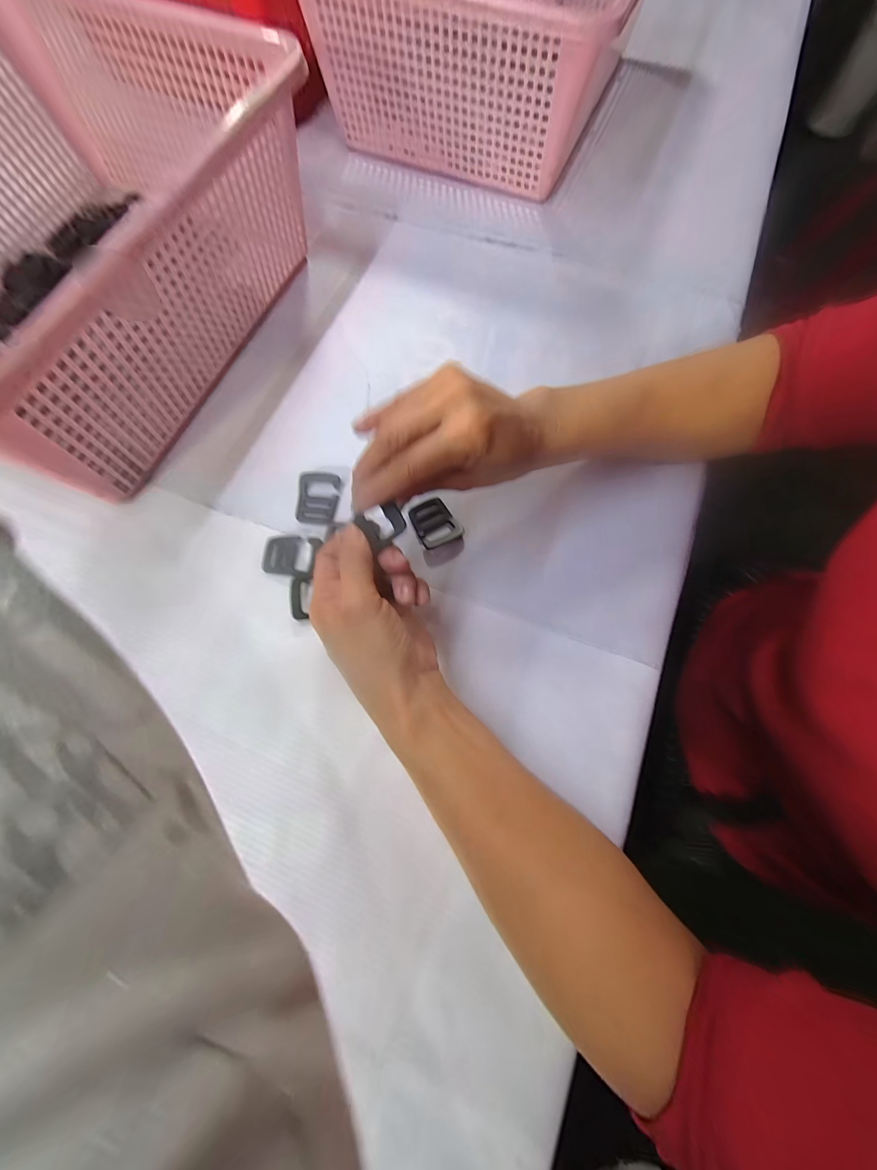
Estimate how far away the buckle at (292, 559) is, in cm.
29.0
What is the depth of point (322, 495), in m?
0.301
